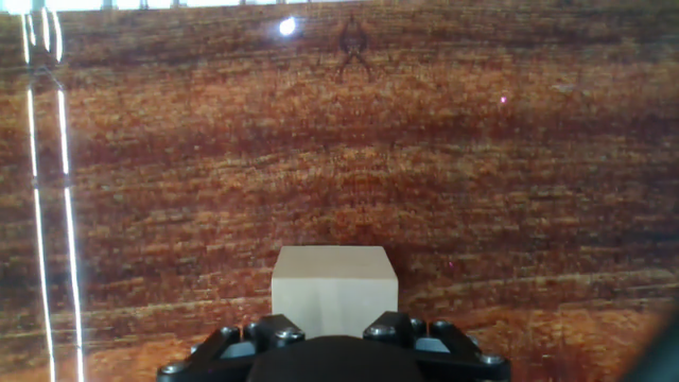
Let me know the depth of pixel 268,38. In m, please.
0.282 m

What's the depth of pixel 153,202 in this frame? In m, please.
0.278 m

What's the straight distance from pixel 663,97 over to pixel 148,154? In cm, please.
31.1 cm

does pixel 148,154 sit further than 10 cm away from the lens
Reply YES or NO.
YES

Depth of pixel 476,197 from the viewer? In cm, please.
28.8 cm

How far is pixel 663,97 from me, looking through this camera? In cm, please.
29.4 cm

